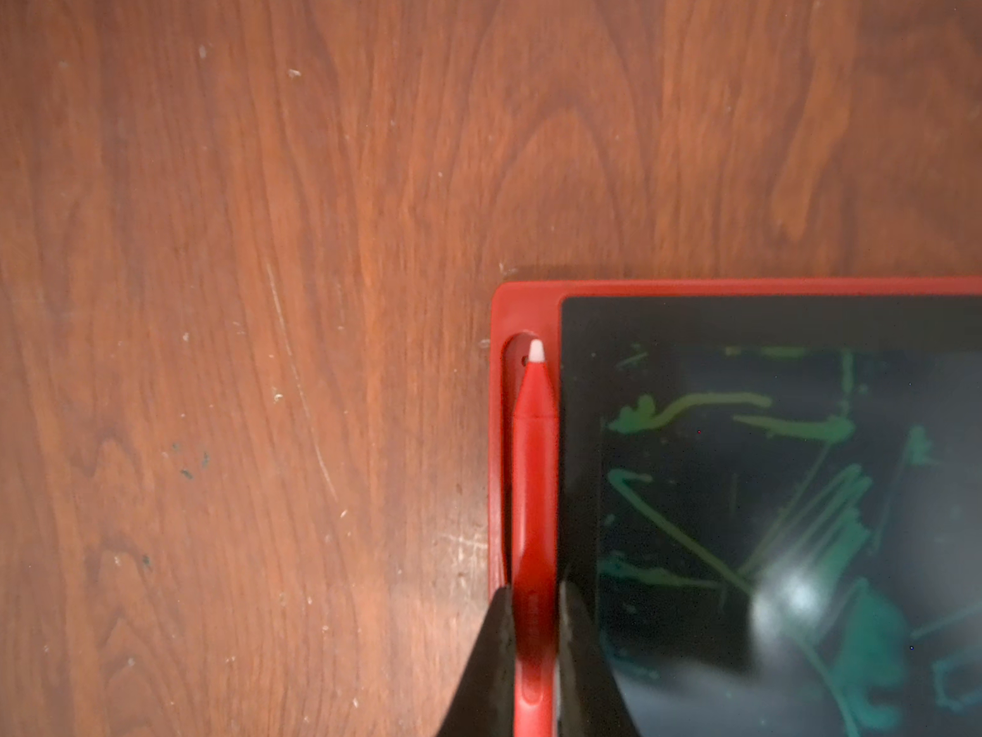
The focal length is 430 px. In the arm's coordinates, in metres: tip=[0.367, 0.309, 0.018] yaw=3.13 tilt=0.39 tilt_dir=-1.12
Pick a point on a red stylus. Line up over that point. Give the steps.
Red stylus: at (535, 414)
Going straight down, the gripper lands at: (543, 614)
Offset right in the image ≈ 0.000 m
Offset up in the image ≈ 0.043 m
Image right, in the arm's axes = (cos(yaw), sin(yaw)) = (cos(3.13), sin(3.13)) = (-1.000, 0.012)
Image up, in the arm's axes = (-sin(yaw), cos(yaw)) = (-0.012, -1.000)
Move = offset right * image right + offset up * image up = 0.000 * (-1.000, 0.012) + 0.043 * (-0.012, -1.000) = (-0.001, -0.043) m
Target = tip + move = (0.367, 0.309) + (-0.001, -0.043) = (0.366, 0.266) m
Length of the move = sqrt((-0.001)^2 + (-0.043)^2) = 0.043 m
Lined up before the move (within 0.02 m)? 0.043 >= 0.02, so no
